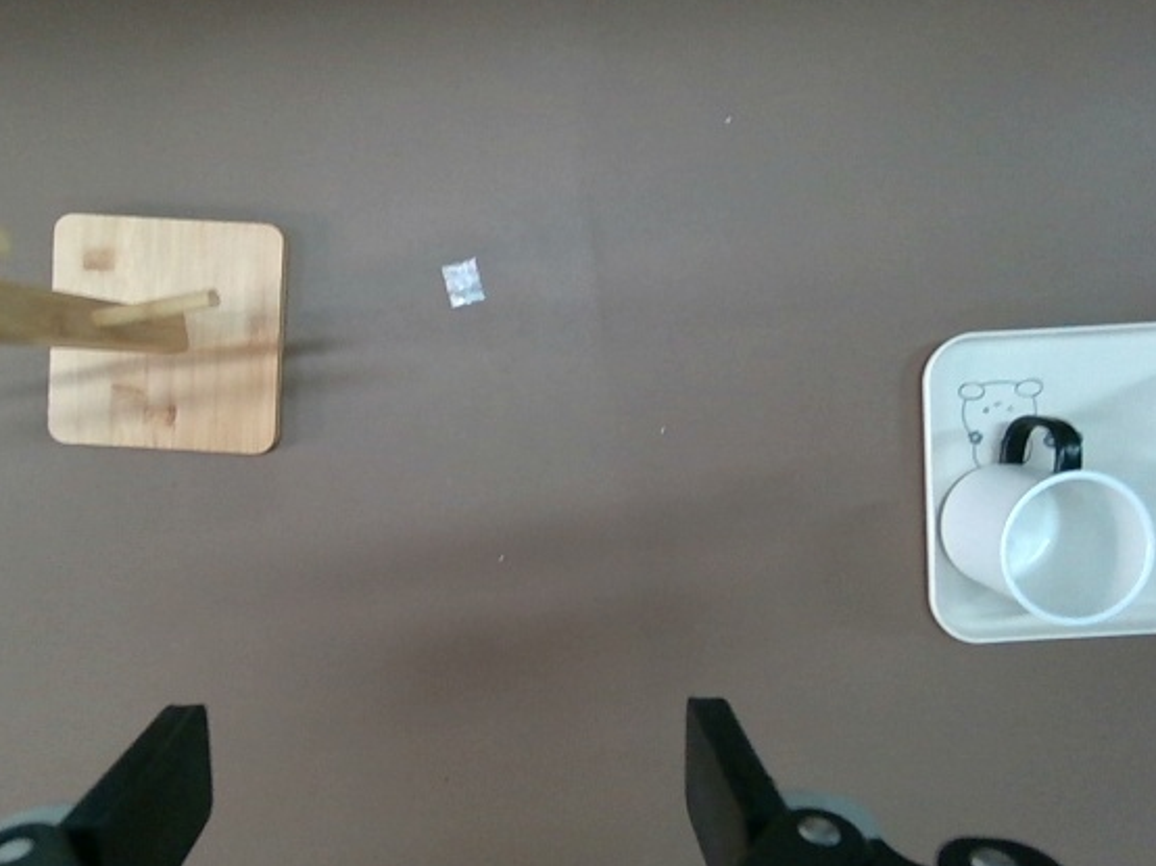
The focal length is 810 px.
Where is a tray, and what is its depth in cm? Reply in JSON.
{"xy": [956, 385], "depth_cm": 56.8}
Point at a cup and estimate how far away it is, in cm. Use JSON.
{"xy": [1061, 541], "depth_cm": 57.0}
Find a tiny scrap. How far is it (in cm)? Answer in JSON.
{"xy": [464, 282], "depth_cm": 56.9}
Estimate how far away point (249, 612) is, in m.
0.58
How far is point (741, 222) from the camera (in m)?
0.56
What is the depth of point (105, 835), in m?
0.11
